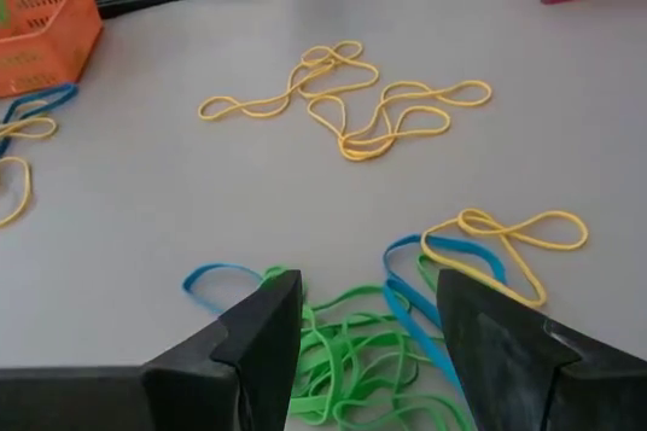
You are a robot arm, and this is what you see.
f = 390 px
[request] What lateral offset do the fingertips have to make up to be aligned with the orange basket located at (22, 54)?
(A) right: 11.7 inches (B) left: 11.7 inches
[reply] B
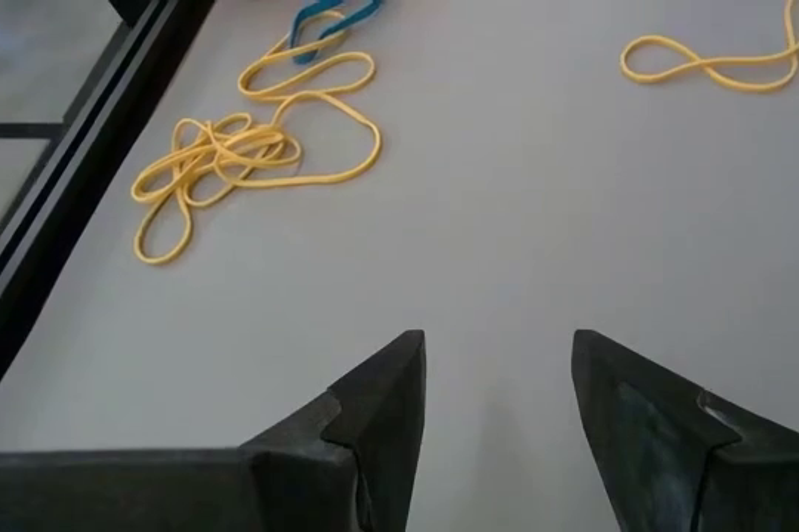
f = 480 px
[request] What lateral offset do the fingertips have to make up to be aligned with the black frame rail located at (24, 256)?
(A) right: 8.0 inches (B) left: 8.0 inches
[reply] B
